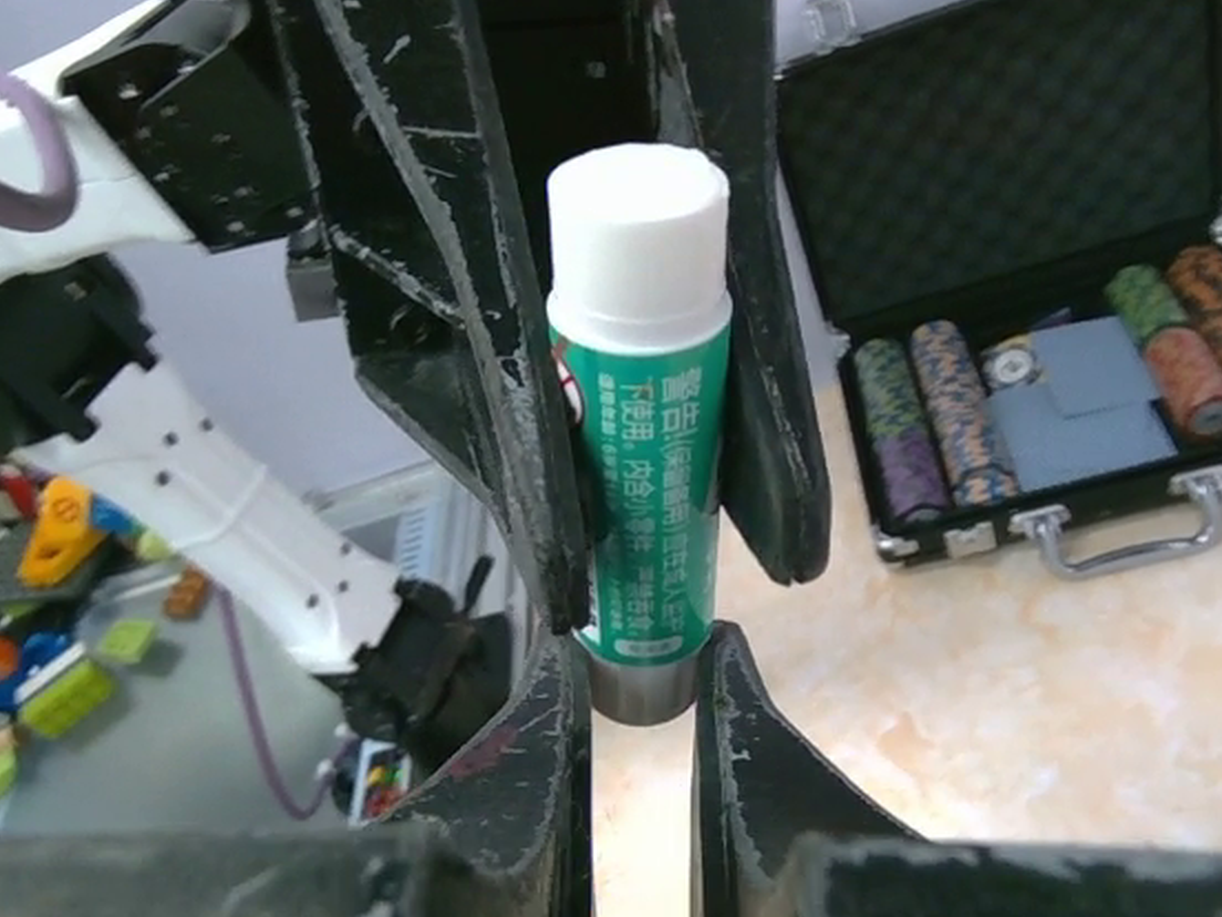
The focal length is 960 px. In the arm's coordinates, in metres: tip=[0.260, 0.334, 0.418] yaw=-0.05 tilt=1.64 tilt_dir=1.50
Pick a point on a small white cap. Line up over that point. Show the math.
Small white cap: pixel (638, 193)
Where the gripper would land: (656, 641)
Gap right in the picture ≈ 0.023 m
Gap up in the picture ≈ -0.007 m (measured in the arm's xy plane; from this camera angle, the point appears above the landing spot)
Picture right, in the arm's axes = (cos(yaw), sin(yaw)) = (cos(-0.05), sin(-0.05)) = (0.999, -0.050)
Picture up, in the arm's axes = (-sin(yaw), cos(yaw)) = (0.050, 0.999)
Move = gap right · picture right + gap up · picture up = 0.023 · (0.999, -0.050) + (-0.007) · (0.050, 0.999) = (0.023, -0.008) m
New position = tip + move = (0.260, 0.334) + (0.023, -0.008) = (0.283, 0.326) m
Distance to move = √(0.023² + (-0.008)²) = 0.024 m
Lined up before moving (within 0.02 m)? 0.024 ≥ 0.02, so no
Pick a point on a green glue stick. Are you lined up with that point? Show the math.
Green glue stick: pixel (638, 304)
Where the gripper would land: (656, 641)
Gap right in the picture ≈ 0.021 m
Gap up in the picture ≈ -0.012 m (measured in the arm's xy plane; from this camera angle, the point appears above the landing spot)
Picture right, in the arm's axes = (cos(yaw), sin(yaw)) = (cos(-0.05), sin(-0.05)) = (0.999, -0.050)
Picture up, in the arm's axes = (-sin(yaw), cos(yaw)) = (0.050, 0.999)
Move = gap right · picture right + gap up · picture up = 0.021 · (0.999, -0.050) + (-0.012) · (0.050, 0.999) = (0.020, -0.013) m
New position = tip + move = (0.260, 0.334) + (0.020, -0.013) = (0.280, 0.321) m
Distance to move = √(0.020² + (-0.013)²) = 0.024 m
Lined up (within 0.02 m)? 0.024 ≥ 0.02, so no
